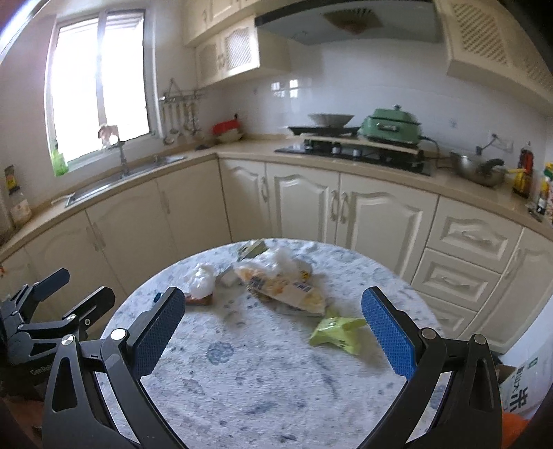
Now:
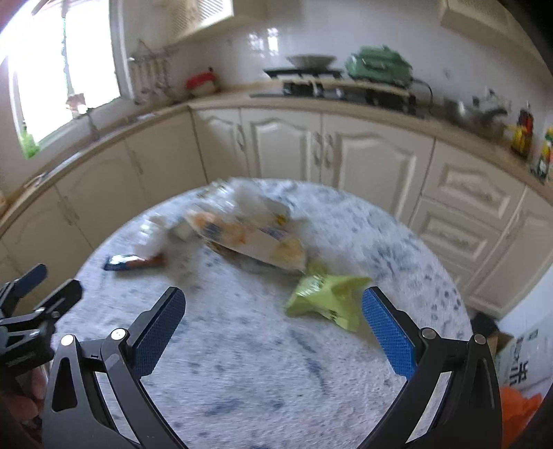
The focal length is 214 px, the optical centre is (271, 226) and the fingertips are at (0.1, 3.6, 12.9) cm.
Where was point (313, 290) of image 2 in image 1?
[329, 327]
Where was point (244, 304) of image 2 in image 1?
[278, 336]
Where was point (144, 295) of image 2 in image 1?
[194, 326]
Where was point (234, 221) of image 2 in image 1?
[275, 277]
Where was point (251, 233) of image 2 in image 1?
[286, 286]
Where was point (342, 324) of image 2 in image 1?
[349, 350]
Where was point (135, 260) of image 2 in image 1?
[191, 300]
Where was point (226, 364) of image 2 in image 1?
[264, 377]
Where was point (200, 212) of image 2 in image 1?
[249, 268]
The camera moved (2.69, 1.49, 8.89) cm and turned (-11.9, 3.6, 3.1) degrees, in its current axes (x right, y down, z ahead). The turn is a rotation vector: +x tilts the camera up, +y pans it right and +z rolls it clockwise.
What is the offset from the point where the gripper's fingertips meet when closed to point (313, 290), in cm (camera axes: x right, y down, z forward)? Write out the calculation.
Same point in image 1: (329, 327)
Lens distortion: too large to triangulate
Estimated depth ≈ 18.5 cm
Right of the camera ≈ 3.8 cm
Down from the camera ≈ 5.9 cm
Offset = (right, down, depth) - fingertips = (3.8, 5.9, 18.5) - (0.1, 3.6, 12.9) = (3.7, 2.3, 5.6) cm
Is that point where the fingertips would close? no
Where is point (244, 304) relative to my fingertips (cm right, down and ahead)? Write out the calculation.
Same point in image 1: (278, 336)
Lens distortion: too large to triangulate
Estimated depth ≈ 21.0 cm
Right of the camera ≈ -2.8 cm
Down from the camera ≈ 8.2 cm
Offset = (right, down, depth) - fingertips = (-2.8, 8.2, 21.0) - (0.1, 3.6, 12.9) = (-2.9, 4.6, 8.1) cm
Is that point where the fingertips would close? no
